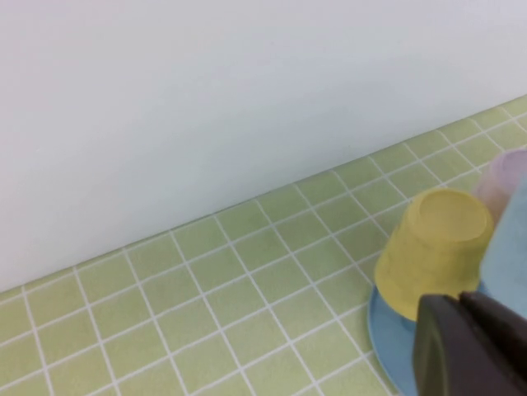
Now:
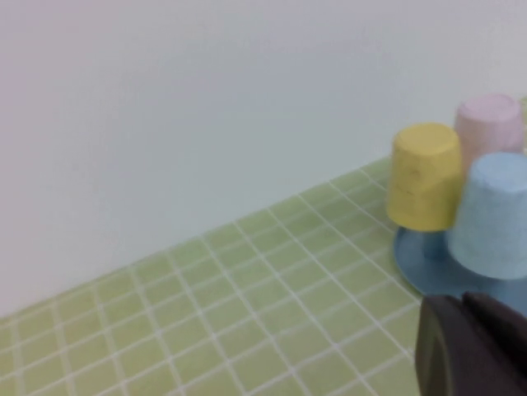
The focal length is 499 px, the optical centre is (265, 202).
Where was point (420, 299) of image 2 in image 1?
[396, 394]
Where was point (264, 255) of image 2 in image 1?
[209, 296]
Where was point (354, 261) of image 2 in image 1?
[320, 321]
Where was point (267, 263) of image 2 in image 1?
[211, 310]
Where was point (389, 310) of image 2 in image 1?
out of view
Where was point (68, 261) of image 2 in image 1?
out of view
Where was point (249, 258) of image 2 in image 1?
[189, 299]
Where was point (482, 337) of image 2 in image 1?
on the gripper
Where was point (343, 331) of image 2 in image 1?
out of view
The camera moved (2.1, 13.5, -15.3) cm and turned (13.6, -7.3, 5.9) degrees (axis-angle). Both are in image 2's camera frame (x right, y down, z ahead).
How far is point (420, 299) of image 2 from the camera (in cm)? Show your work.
Same point in image 1: (396, 394)
Lens distortion: small
Corrected for the turn = (396, 394) rotated by (-13.6, 7.3, -5.9) degrees = (520, 539)
Parallax in y = 539 - 299 = 240 px
Pixels from centre = 539 - 202 = 337 px
Depth = (focal length * move down - pixels from centre * move ahead) / parallax = (499 * 13.5 - 337 * (-15.3)) / 240 = (6736.5 - (-5156.1)) / 240 = 11892.6 / 240 = 49.6 cm
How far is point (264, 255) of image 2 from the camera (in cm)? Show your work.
Same point in image 1: (209, 296)
Lens distortion: small
Corrected for the turn = (209, 296) rotated by (-13.6, 7.3, -5.9) degrees = (288, 429)
Parallax in y = 429 - 255 = 174 px
Pixels from centre = 429 - 202 = 227 px
Depth = (focal length * move down - pixels from centre * move ahead) / parallax = (499 * 13.5 - 227 * (-15.3)) / 174 = (6736.5 - (-3473.1)) / 174 = 10209.6 / 174 = 58.7 cm
